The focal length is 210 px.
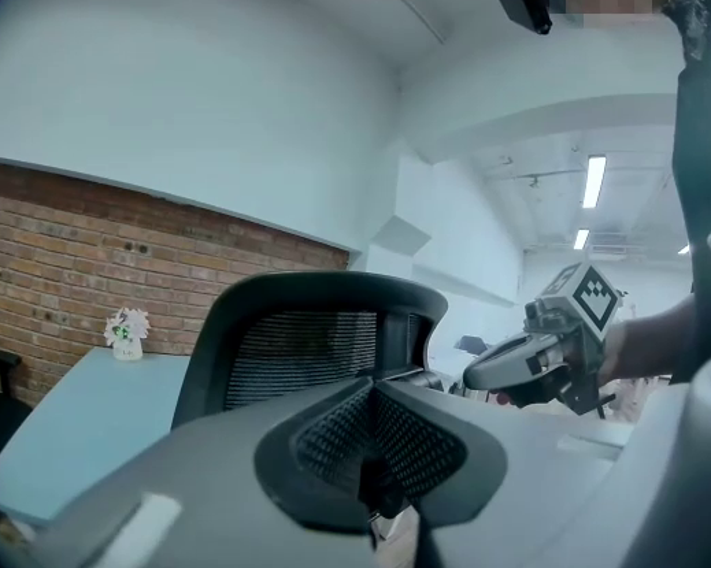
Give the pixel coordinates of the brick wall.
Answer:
[56, 263]

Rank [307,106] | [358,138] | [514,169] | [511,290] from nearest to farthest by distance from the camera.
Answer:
[307,106] < [358,138] < [514,169] < [511,290]

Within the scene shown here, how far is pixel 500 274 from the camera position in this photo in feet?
8.823

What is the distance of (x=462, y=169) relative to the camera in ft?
6.383

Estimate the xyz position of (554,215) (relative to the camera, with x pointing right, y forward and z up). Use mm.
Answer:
(3072, 2313, 1071)

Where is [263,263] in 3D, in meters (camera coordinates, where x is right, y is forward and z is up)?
(-0.478, 1.032, 0.106)

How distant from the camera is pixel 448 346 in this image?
6.618ft

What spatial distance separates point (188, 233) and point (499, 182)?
3180mm

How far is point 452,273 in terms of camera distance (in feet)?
6.169

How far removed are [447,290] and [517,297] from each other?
2.427 m

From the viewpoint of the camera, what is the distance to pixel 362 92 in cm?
113.4

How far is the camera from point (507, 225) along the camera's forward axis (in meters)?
2.864

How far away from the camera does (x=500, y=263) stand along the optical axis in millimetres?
2686

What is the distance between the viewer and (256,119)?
2.576 ft

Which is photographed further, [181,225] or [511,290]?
[511,290]

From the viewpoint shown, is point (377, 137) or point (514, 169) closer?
point (377, 137)

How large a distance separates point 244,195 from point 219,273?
0.382m

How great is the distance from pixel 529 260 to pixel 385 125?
3.695 metres
